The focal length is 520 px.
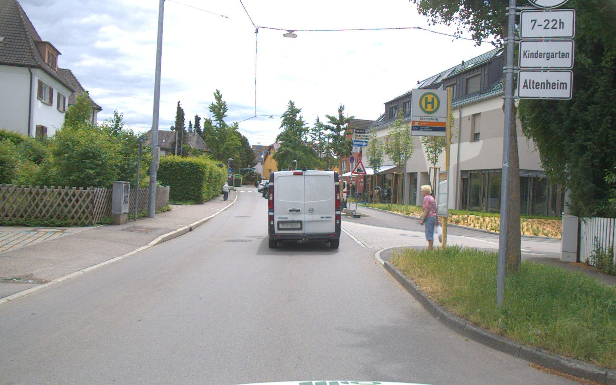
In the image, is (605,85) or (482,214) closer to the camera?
(605,85)

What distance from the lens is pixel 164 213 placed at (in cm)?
2368

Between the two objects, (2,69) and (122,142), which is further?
(2,69)

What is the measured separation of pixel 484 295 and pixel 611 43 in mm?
3882

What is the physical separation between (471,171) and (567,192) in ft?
68.6

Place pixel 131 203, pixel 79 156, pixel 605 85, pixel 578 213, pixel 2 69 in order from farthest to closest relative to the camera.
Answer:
pixel 2 69, pixel 131 203, pixel 79 156, pixel 578 213, pixel 605 85

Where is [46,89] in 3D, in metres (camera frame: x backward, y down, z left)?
(-37.17, -6.83, 19.16)

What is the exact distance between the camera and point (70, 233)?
13938 millimetres

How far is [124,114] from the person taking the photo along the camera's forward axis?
19.0 m

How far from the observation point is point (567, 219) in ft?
41.3

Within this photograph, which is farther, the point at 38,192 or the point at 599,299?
the point at 38,192

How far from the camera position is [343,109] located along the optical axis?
103 ft

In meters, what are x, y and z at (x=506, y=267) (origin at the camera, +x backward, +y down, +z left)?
(-7.37, 1.05, -2.75)

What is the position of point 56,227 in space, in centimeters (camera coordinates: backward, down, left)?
(-1506, 107, 745)

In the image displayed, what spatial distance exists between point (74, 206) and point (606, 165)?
47.1 ft

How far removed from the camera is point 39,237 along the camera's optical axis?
13.0 metres

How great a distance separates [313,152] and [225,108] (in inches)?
558

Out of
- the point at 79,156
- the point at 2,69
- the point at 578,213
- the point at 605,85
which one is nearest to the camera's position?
the point at 605,85

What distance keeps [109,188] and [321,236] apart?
30.4 feet

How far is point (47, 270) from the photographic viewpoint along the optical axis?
934 centimetres

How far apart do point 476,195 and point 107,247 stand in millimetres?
33208

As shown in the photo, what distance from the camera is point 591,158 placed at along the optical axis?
11727mm

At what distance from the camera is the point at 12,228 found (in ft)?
48.3
